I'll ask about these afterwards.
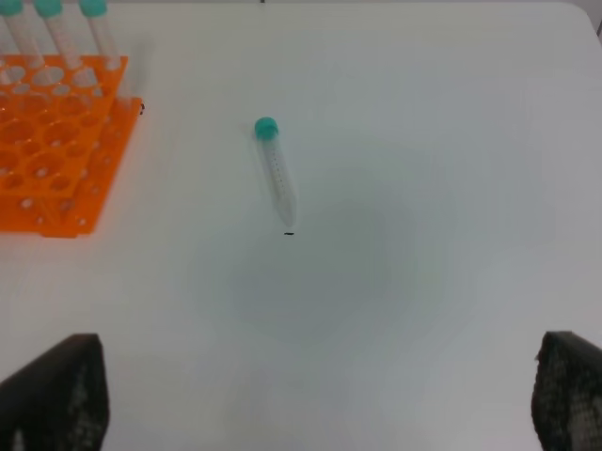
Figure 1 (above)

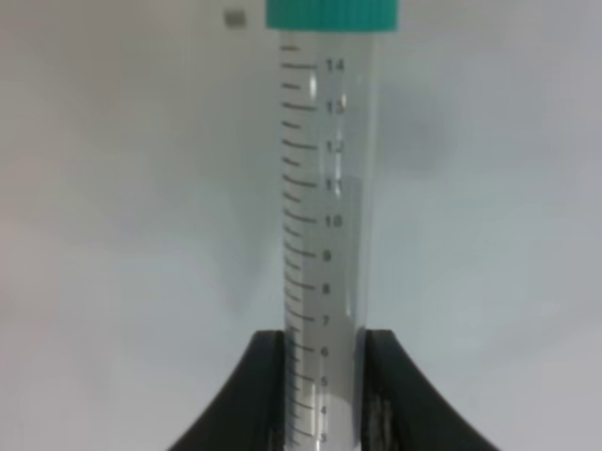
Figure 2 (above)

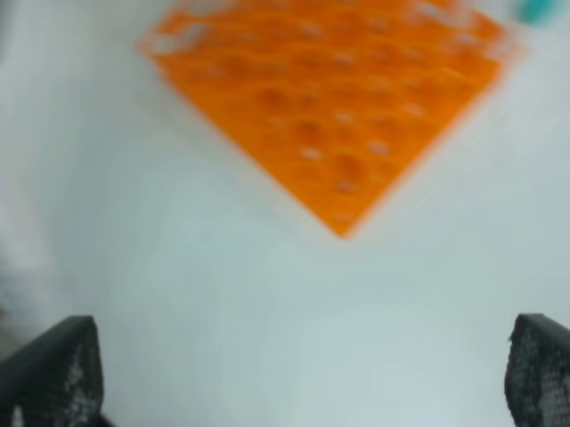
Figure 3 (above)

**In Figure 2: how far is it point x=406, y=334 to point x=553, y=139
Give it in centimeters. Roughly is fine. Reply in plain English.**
I get 7cm.

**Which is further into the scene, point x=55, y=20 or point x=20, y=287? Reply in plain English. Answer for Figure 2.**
It's point x=20, y=287.

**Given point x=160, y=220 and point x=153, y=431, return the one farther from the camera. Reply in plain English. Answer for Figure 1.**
Probably point x=160, y=220.

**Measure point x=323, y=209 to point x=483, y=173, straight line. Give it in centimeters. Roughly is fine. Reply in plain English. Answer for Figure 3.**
Roughly 12cm in a straight line.

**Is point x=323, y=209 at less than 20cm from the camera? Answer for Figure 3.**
no

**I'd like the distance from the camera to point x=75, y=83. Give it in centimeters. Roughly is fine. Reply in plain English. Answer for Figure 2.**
Point x=75, y=83 sits about 15cm away.

